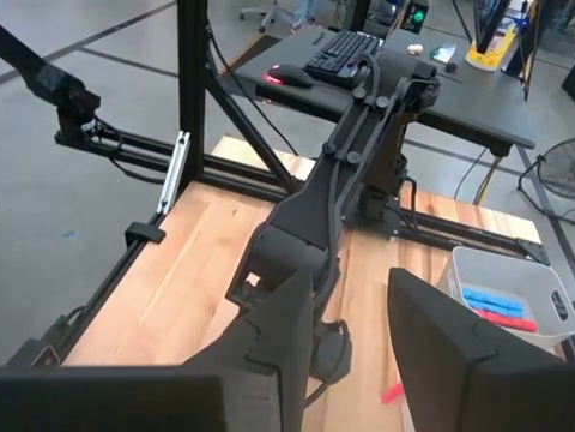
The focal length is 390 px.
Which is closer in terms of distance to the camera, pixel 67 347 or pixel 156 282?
pixel 67 347

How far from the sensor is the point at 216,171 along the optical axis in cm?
81.9

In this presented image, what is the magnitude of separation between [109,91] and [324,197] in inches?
105.58

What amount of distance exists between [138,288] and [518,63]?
1.288m

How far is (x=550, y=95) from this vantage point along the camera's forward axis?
4.311 metres

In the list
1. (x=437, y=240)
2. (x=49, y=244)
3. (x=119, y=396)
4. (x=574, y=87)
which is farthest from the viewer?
(x=574, y=87)

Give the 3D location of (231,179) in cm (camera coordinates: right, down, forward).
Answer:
(-11.2, -7.4, 80.4)

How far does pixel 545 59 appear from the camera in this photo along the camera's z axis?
5331 millimetres

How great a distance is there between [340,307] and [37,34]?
3451 mm

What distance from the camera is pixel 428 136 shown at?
9.753 ft

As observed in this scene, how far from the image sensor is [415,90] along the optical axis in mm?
383

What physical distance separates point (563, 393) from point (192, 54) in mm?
675

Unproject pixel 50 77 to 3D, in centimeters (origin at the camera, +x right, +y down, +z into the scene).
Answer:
(-40.4, -23.7, 69.2)

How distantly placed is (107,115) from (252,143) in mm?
2019

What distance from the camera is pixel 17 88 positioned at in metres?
2.463

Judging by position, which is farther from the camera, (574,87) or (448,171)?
(574,87)

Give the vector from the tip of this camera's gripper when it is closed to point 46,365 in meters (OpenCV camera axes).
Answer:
(-0.295, 0.153, 0.354)

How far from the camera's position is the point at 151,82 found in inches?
109.47

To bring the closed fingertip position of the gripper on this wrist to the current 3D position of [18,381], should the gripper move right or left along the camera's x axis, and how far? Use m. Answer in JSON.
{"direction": "left", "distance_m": 0.042}

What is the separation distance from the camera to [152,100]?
8.544ft

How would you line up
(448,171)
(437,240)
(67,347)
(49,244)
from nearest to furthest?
(67,347), (437,240), (49,244), (448,171)

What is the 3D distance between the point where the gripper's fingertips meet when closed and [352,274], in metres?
0.585

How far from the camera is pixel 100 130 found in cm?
81.7

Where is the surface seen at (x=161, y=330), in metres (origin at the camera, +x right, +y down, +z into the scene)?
(-0.174, 0.159, 0.549)

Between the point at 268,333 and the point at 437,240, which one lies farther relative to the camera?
the point at 437,240

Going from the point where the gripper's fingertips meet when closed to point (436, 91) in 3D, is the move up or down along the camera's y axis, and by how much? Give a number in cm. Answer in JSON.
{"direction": "up", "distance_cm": 15.4}
